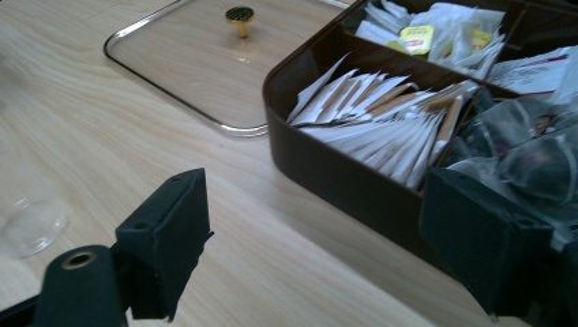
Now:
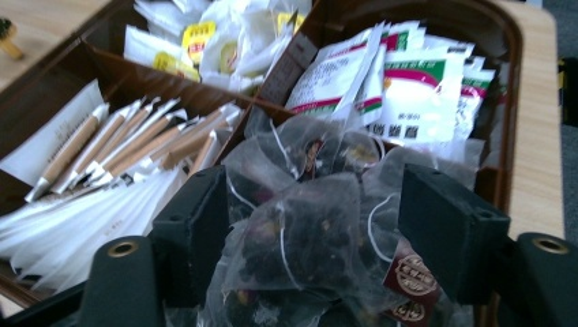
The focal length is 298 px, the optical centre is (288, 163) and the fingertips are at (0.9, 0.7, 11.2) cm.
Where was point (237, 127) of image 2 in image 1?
[470, 98]
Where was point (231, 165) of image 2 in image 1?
[486, 118]
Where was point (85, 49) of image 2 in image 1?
[336, 32]
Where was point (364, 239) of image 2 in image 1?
out of view
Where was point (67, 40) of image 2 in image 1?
[332, 23]
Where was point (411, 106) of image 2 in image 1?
out of view
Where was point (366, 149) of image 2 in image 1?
out of view
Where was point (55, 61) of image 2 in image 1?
[321, 37]
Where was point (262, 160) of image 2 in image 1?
[509, 119]
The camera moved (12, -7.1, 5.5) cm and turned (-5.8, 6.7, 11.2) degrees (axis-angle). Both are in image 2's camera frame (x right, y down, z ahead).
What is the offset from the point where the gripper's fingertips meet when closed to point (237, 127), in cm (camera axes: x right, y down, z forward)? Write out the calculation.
Match in image 1: (470, 98)
Lens distortion: small
With the camera's turn undone = (470, 98) rotated by (5.8, -6.7, -11.2) degrees = (412, 40)
Disparity in x = 412 - 237 = 175 px
Pixels from centre = 412 - 288 = 124 px
Depth = (focal length * move right - pixels from centre * move ahead) / disparity = (298 * 12 - 124 * 5.5) / 175 = (3576 - 682) / 175 = 2894 / 175 = 16.5 cm
Right of the camera = (x - centre x) * depth / focal length = (237 - 288) * 16.5 / 298 = -2.8 cm
Down from the camera = (y - centre y) * depth / focal length = (127 - 163) * 16.5 / 298 = -2.0 cm
From the fingertips = (right, down, depth) - fingertips = (-2.8, -2.0, 16.5) - (0.9, 0.7, 11.2) = (-3.7, -2.7, 5.3) cm
Would closing now pinch that exact spot? no
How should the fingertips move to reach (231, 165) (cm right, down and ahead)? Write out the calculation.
Match in image 1: (486, 118)
Lens distortion: small
With the camera's turn undone = (486, 118) rotated by (5.8, -6.7, -11.2) degrees = (429, 58)
Disparity in x = 429 - 231 = 198 px
Pixels from centre = 429 - 288 = 141 px
Depth = (focal length * move right - pixels from centre * move ahead) / disparity = (298 * 12 - 141 * 5.5) / 198 = (3576 - 775.5) / 198 = 2800.5 / 198 = 14.1 cm
Right of the camera = (x - centre x) * depth / focal length = (231 - 288) * 14.1 / 298 = -2.7 cm
Down from the camera = (y - centre y) * depth / focal length = (165 - 163) * 14.1 / 298 = 0.1 cm
From the fingertips = (right, down, depth) - fingertips = (-2.7, 0.1, 14.1) - (0.9, 0.7, 11.2) = (-3.6, -0.6, 2.9) cm
Would closing now pinch that exact spot? no
